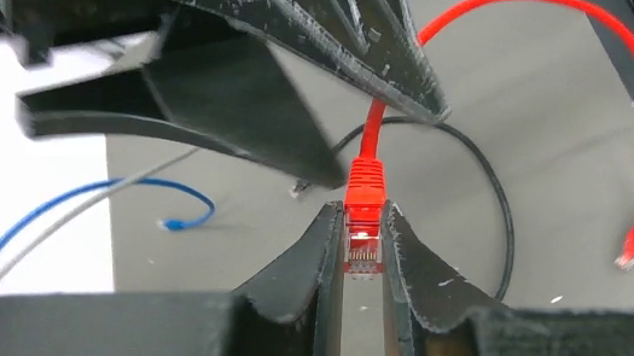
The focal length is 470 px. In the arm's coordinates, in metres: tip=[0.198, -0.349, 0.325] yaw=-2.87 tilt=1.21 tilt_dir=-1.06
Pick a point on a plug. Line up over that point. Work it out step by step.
Plug: at (365, 214)
Where the gripper would land: (362, 214)
Offset right in the image ≈ 0.003 m
Offset up in the image ≈ 0.000 m
Image right, in the arm's axes = (cos(yaw), sin(yaw)) = (cos(-2.87), sin(-2.87)) = (-0.963, -0.268)
Image up, in the arm's axes = (-sin(yaw), cos(yaw)) = (0.268, -0.963)
Move = offset right · image right + offset up · image up = 0.003 · (-0.963, -0.268) + 0.000 · (0.268, -0.963) = (-0.003, -0.001) m
Goal = tip + move = (0.198, -0.349) + (-0.003, -0.001) = (0.195, -0.350) m
Length of the move = √((-0.003)² + (-0.001)²) = 0.003 m
Lined up before moving (within 0.02 m)? 0.003 < 0.02, so yes
